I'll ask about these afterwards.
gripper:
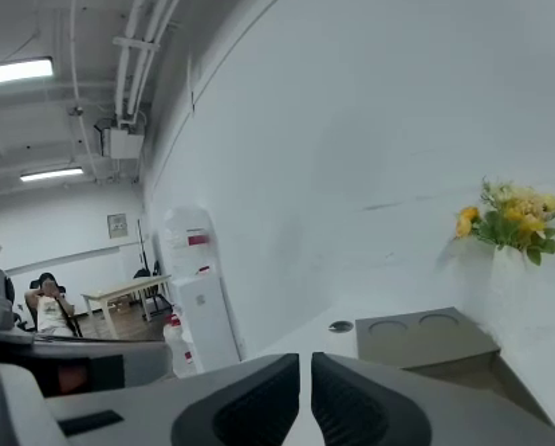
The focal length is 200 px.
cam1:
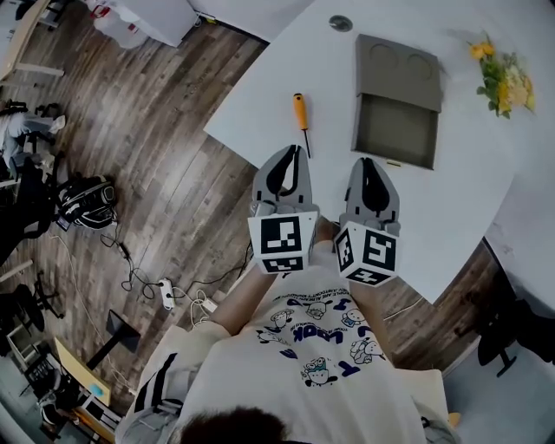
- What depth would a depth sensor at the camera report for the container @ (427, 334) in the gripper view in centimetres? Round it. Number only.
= 27
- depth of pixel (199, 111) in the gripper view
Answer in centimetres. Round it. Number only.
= 141
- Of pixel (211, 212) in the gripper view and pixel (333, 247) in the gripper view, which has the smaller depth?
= pixel (333, 247) in the gripper view
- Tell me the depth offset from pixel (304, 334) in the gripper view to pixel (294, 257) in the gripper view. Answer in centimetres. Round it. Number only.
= 27
